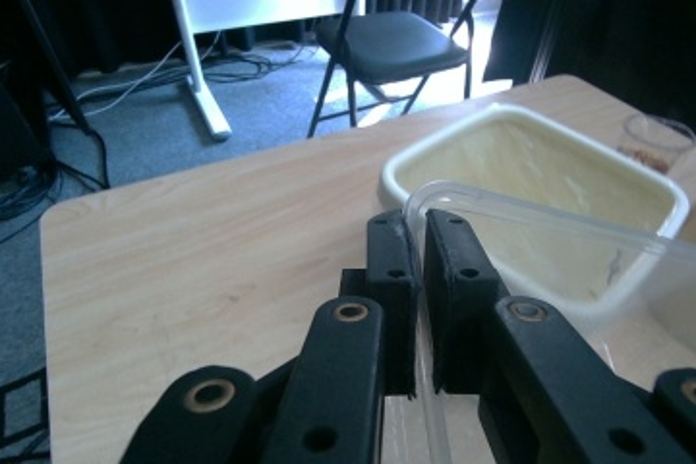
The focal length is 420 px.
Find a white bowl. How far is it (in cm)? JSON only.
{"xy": [503, 151], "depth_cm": 33.8}
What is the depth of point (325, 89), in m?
1.289
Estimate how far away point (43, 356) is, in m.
0.949
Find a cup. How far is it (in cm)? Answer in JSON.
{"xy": [658, 140], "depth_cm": 46.0}
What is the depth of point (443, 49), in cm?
117.2
